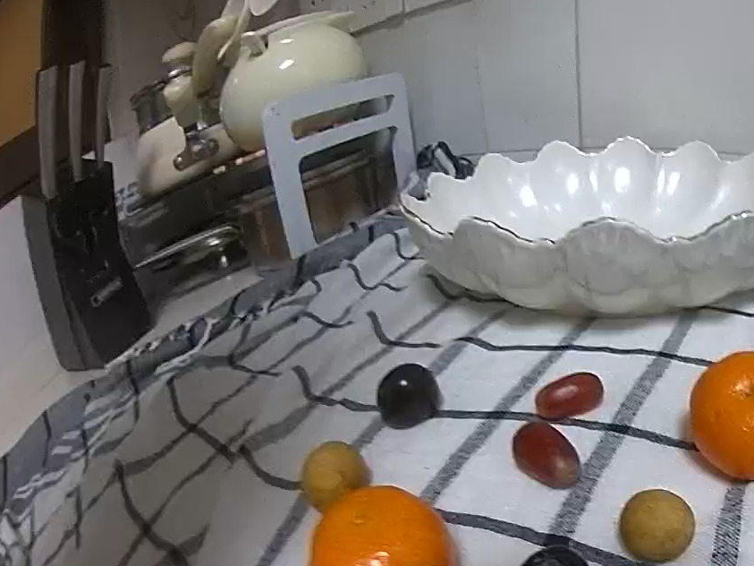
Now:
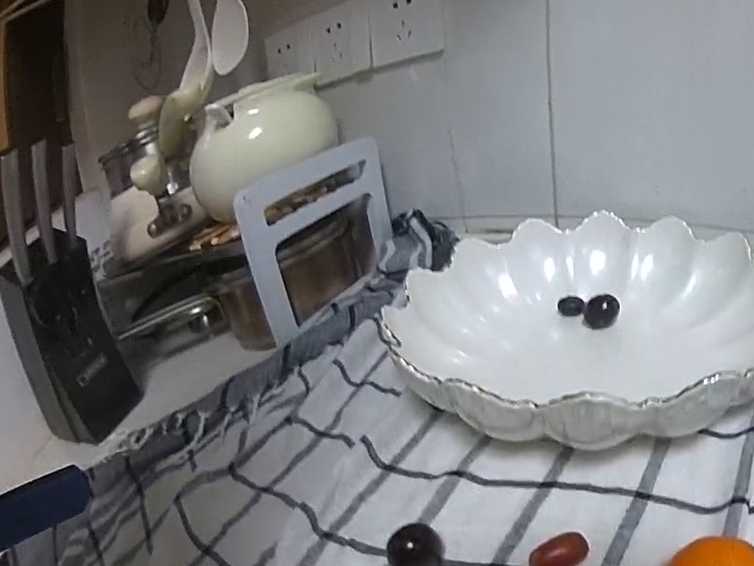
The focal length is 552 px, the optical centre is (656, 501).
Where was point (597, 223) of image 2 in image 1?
[621, 147]
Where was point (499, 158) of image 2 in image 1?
[526, 93]
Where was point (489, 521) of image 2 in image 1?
[495, 377]
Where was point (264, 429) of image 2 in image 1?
[270, 323]
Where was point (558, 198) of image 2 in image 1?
[583, 134]
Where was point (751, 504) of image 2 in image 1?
out of view
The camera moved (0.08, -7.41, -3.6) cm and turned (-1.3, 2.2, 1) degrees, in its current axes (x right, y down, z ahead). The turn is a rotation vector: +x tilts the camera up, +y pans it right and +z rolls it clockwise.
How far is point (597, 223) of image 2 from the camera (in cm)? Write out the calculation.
Same point in image 1: (621, 147)
Lens distortion: too large to triangulate
Depth by eye ≈ 43.6 cm
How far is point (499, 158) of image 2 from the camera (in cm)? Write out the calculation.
Same point in image 1: (526, 93)
Lens distortion: too large to triangulate
Depth by eye ≈ 43.5 cm
